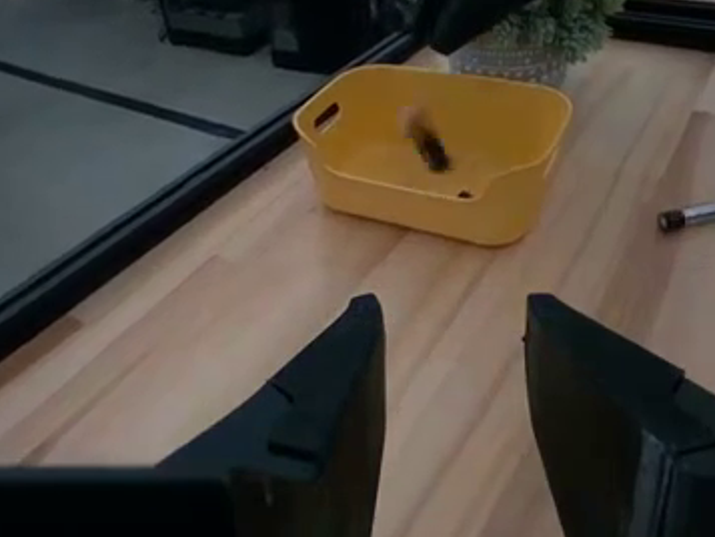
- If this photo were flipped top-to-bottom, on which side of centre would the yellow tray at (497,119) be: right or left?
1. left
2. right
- 2
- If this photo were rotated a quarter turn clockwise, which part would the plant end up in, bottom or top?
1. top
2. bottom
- 2
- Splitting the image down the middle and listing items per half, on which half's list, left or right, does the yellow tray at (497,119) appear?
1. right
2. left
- 1
